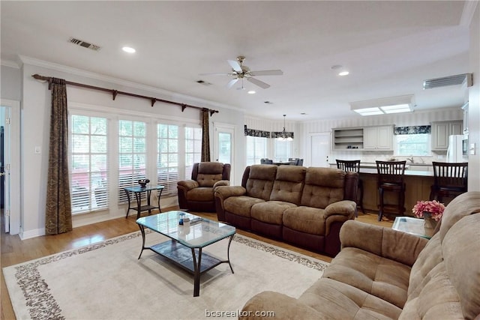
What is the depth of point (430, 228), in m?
2.053
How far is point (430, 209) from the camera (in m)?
2.068
